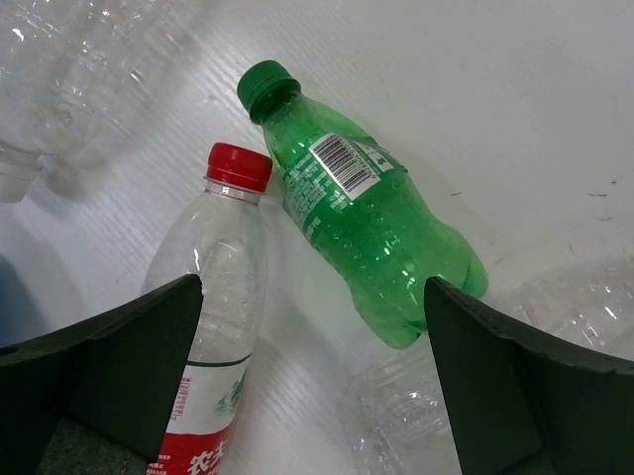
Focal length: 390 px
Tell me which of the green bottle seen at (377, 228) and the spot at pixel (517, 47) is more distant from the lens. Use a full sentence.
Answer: Of the green bottle seen at (377, 228) and the spot at pixel (517, 47), the one farther from the camera is the spot at pixel (517, 47).
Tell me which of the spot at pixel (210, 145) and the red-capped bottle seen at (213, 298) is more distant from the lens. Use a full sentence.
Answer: Of the spot at pixel (210, 145) and the red-capped bottle seen at (213, 298), the one farther from the camera is the spot at pixel (210, 145).
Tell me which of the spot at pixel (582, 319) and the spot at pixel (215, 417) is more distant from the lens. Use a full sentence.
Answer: Of the spot at pixel (582, 319) and the spot at pixel (215, 417), the one farther from the camera is the spot at pixel (582, 319).
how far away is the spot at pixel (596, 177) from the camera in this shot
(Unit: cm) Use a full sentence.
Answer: The spot at pixel (596, 177) sits 22.1 cm from the camera.
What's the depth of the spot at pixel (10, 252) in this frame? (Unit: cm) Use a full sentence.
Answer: The spot at pixel (10, 252) is at a depth of 23.7 cm.
